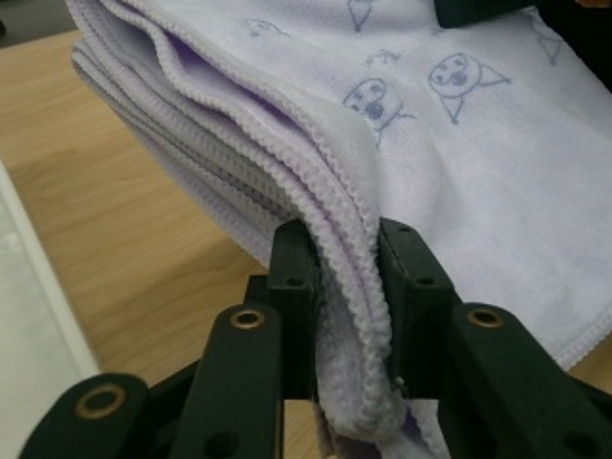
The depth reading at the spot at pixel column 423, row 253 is 85 mm.
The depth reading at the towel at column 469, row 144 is 143 mm.
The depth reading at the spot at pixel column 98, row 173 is 299 mm.
